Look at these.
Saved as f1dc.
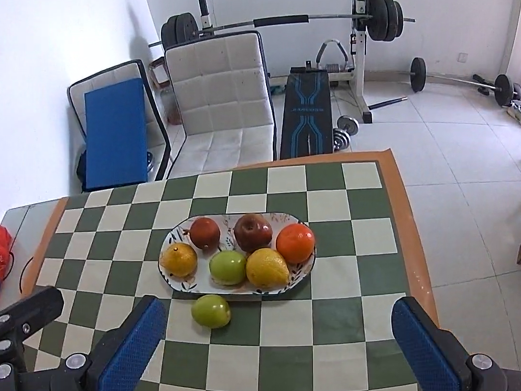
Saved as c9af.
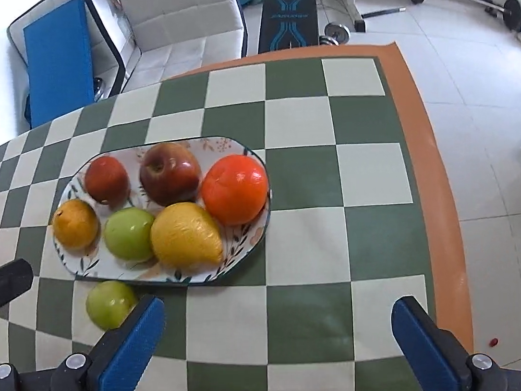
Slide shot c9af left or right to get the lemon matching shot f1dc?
Right

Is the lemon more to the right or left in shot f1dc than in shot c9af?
Right

